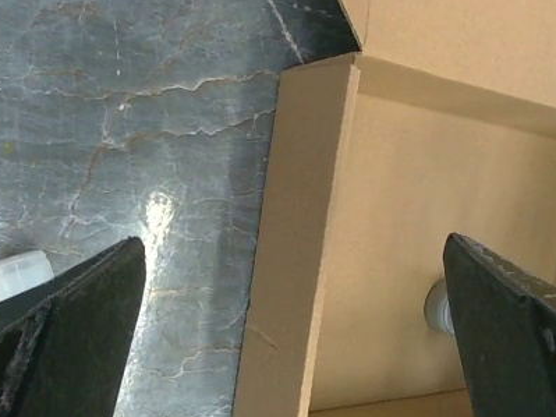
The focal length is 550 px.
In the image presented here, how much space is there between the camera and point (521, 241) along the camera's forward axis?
1.222 feet

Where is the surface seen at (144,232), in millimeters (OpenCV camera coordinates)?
(-60, 10, 249)

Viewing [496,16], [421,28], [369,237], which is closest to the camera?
[421,28]

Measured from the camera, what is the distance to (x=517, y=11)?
0.26 m

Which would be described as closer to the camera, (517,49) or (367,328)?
(517,49)

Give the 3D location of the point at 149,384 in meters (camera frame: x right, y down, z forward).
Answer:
(-0.060, 0.082, 0.263)

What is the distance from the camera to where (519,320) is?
97 mm

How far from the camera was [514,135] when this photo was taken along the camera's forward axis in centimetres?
35.3

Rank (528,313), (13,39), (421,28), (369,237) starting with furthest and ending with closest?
(369,237)
(421,28)
(13,39)
(528,313)

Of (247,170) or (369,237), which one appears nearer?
(247,170)

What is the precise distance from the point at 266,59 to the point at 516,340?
19.5 centimetres

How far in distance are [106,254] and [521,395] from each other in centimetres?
9.0

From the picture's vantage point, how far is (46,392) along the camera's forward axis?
94 millimetres

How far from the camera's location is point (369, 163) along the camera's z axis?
30.0cm

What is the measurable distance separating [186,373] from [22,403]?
191mm

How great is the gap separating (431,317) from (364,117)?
5.19 inches

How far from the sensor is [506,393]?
0.10m

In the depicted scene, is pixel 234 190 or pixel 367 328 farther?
pixel 367 328

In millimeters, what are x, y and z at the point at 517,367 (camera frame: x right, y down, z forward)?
(43, 29, 98)

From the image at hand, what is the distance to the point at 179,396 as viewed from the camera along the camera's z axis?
271 millimetres

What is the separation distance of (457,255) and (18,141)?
0.17 metres

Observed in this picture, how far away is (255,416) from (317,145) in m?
0.13

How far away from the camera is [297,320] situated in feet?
0.77
